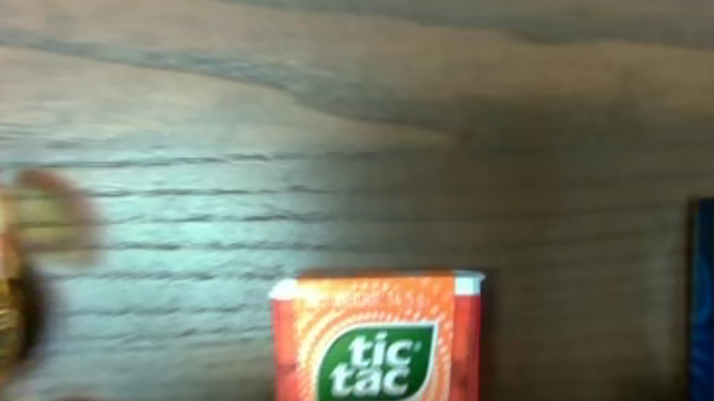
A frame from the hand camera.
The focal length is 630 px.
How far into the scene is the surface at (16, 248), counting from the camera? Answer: 12.7 cm
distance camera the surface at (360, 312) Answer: 10.4 cm
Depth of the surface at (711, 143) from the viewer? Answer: 12.8 cm
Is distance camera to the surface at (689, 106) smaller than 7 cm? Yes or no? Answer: No
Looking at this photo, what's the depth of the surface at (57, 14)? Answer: 12.8 cm
